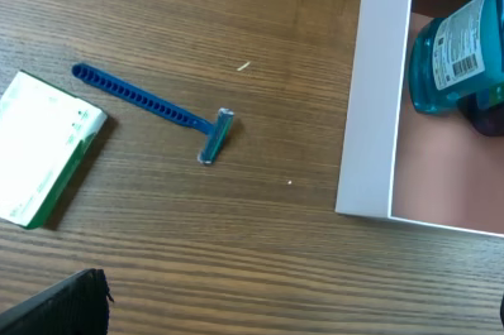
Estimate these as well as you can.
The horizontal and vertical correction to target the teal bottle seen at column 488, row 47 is 116mm to the right and 14mm up.
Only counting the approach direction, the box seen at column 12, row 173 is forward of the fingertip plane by 147mm.
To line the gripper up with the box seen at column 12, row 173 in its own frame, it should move 181mm to the left and 54mm down.
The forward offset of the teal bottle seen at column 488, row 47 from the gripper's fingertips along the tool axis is 190mm.
